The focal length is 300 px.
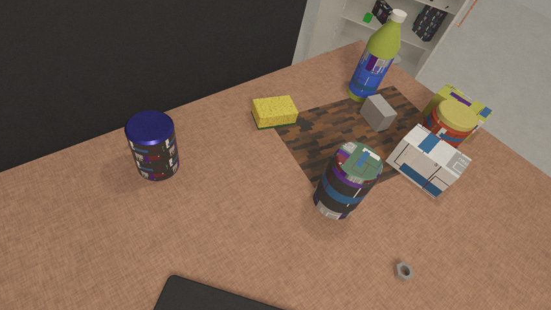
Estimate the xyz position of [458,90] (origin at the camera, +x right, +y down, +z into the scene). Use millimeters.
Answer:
(443, -156, 740)

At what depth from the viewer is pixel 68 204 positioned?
0.484 m

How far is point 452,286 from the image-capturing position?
50.9 cm

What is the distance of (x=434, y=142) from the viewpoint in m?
0.601

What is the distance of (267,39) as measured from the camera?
3.520 ft

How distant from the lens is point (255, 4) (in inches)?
36.65

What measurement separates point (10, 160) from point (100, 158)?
1.463ft

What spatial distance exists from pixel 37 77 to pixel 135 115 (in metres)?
0.399

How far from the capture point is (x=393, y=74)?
0.862 meters

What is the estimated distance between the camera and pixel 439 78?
2455 millimetres

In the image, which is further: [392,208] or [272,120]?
[272,120]

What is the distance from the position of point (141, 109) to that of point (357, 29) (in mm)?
2195

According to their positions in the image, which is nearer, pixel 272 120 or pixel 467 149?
pixel 272 120

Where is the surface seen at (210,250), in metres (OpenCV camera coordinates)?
(-0.105, 0.151, 0.478)

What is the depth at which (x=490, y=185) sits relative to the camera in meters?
0.663

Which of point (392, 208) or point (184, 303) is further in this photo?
point (392, 208)

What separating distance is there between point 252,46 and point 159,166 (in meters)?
0.693

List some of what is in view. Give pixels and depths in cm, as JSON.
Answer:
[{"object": "bottle", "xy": [377, 58], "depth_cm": 66.4}, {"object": "nut", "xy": [405, 268], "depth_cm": 50.7}, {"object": "jar", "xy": [347, 180], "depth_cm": 45.7}, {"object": "box", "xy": [428, 160], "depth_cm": 58.0}]
